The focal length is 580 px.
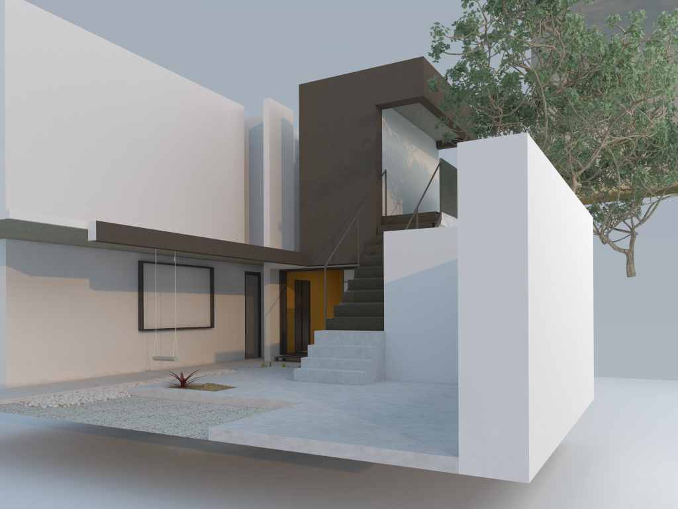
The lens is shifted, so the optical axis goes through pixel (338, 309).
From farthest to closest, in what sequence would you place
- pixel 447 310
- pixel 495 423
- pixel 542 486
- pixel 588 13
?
pixel 588 13, pixel 447 310, pixel 542 486, pixel 495 423

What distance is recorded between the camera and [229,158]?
42.5 feet

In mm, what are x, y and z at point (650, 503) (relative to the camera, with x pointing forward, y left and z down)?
(5440, -2899, 1800)

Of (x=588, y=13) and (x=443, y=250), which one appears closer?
(x=443, y=250)

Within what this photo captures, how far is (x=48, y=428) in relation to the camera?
907cm

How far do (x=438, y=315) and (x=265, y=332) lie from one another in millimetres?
5473

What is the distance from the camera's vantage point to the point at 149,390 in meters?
7.92

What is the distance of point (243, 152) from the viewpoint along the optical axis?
43.9 feet

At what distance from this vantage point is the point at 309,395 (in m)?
7.21

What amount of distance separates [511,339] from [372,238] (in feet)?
23.8

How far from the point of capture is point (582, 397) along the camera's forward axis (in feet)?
21.4

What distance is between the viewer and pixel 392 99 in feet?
36.4

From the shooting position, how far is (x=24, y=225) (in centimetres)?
727

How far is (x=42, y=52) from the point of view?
9060 mm

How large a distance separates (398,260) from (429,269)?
1.65 feet

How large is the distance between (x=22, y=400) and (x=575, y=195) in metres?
7.10

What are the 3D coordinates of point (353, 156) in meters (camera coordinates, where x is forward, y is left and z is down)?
(11.52, -0.28, -3.03)

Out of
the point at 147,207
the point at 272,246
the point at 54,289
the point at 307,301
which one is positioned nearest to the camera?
the point at 54,289

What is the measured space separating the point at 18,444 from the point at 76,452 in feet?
3.75

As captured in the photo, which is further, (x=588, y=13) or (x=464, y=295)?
(x=588, y=13)

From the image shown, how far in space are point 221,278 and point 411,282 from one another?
545cm

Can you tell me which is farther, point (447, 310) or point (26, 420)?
point (26, 420)

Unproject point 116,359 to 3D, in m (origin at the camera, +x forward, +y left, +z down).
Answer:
(10.27, 3.90, 0.87)
